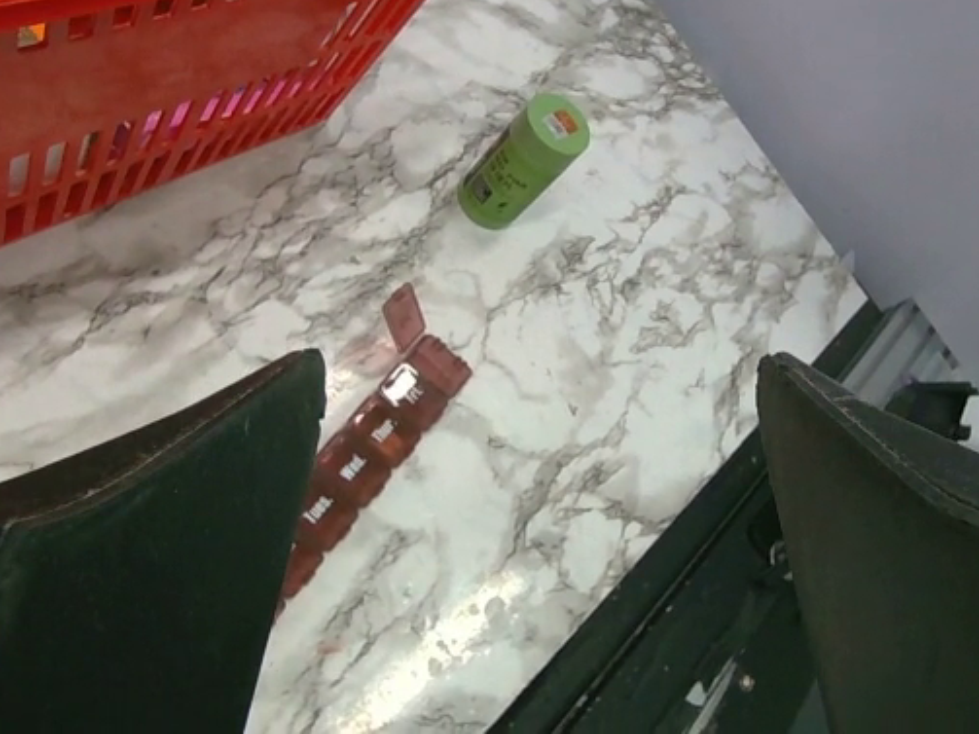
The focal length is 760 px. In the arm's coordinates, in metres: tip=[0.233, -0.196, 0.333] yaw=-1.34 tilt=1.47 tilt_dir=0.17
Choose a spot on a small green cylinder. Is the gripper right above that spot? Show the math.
Small green cylinder: pixel (542, 141)
Where the gripper would land: (223, 608)
Error right in the image: about 0.110 m
Error up in the image: about 0.275 m
Image right, in the arm's axes = (cos(yaw), sin(yaw)) = (cos(-1.34), sin(-1.34)) = (0.229, -0.973)
Image up, in the arm's axes = (-sin(yaw), cos(yaw)) = (0.973, 0.229)
Move = error right * image right + error up * image up = 0.110 * (0.229, -0.973) + 0.275 * (0.973, 0.229) = (0.293, -0.044) m
Goal = tip + move = (0.233, -0.196) + (0.293, -0.044) = (0.526, -0.240) m
Length of the move = sqrt(0.293^2 + (-0.044)^2) = 0.296 m
Lined up (within 0.02 m)? 0.296 >= 0.02, so no
